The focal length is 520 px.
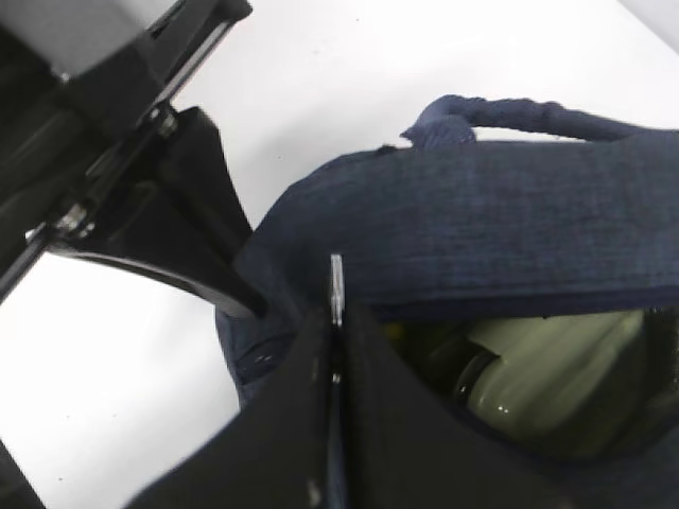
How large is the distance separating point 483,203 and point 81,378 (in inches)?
10.40

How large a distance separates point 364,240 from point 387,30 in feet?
1.16

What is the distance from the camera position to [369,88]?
1.372ft

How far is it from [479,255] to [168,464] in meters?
0.24

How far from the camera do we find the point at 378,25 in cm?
44.5

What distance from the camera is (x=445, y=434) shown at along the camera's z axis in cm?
7.1

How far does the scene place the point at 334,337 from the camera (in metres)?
0.10

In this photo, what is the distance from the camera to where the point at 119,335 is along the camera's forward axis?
314 millimetres

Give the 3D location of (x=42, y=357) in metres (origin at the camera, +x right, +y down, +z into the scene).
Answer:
(-0.172, 0.071, 0.303)

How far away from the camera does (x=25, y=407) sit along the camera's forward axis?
292 mm

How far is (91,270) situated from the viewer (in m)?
0.33

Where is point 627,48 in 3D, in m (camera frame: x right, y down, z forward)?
(0.258, -0.169, 0.475)

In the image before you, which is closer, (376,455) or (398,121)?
(376,455)

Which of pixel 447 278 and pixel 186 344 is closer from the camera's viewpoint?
pixel 447 278

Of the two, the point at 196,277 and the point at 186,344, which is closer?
the point at 196,277

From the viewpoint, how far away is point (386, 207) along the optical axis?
0.14 meters

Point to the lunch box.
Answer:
(541, 366)

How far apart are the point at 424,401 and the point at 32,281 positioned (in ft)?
1.02
